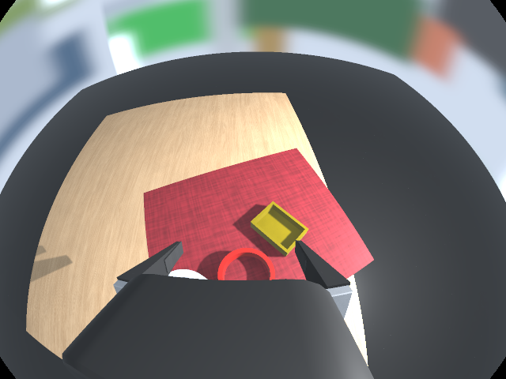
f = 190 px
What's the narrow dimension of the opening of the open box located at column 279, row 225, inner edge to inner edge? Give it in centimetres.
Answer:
about 5 centimetres
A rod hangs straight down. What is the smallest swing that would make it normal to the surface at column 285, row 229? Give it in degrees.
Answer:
about 0 deg
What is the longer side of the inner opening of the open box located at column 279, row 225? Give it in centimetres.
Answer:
about 8 centimetres
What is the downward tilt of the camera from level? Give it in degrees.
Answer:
about 54 deg
